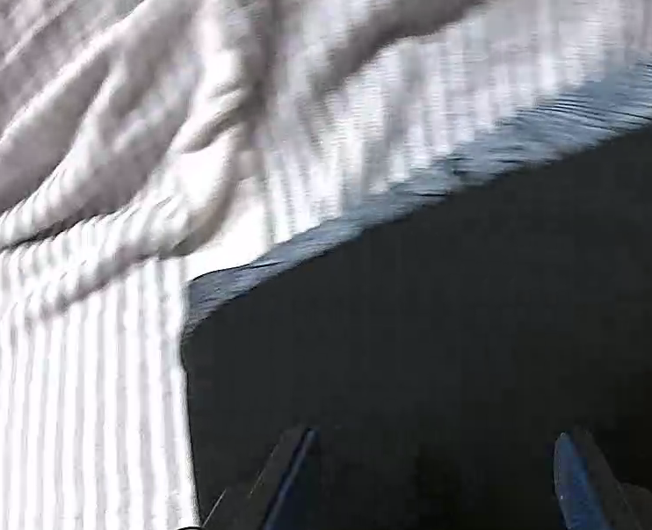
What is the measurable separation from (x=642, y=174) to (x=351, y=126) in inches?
6.73

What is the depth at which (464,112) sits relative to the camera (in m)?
0.300

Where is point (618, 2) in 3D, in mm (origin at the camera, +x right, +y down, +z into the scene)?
(168, -165, 266)

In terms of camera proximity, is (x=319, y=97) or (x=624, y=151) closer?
(x=624, y=151)

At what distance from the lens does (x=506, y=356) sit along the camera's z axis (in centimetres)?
19.1

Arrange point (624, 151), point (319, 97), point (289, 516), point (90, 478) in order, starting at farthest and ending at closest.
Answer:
point (319, 97)
point (90, 478)
point (624, 151)
point (289, 516)

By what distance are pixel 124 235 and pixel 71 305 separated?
0.183 feet

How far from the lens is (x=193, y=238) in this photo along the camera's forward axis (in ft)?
1.051

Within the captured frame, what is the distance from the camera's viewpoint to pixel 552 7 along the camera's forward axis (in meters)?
0.272

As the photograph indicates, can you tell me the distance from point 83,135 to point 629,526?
343 mm

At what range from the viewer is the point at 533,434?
17.6 centimetres

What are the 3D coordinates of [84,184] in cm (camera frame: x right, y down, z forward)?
(-16.1, -5.3, 33.0)

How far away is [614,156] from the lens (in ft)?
0.667

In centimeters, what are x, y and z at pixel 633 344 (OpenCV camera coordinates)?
(11.0, 2.8, 17.1)

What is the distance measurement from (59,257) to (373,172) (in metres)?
0.216

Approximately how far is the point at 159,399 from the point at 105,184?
0.469 ft

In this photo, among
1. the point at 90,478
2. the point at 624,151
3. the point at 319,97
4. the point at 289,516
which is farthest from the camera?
the point at 319,97

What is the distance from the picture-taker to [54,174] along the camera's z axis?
12.99 inches

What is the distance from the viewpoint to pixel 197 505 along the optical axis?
0.762ft

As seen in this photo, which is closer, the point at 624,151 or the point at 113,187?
the point at 624,151

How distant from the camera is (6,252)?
13.67 inches

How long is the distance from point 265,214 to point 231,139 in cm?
5.1
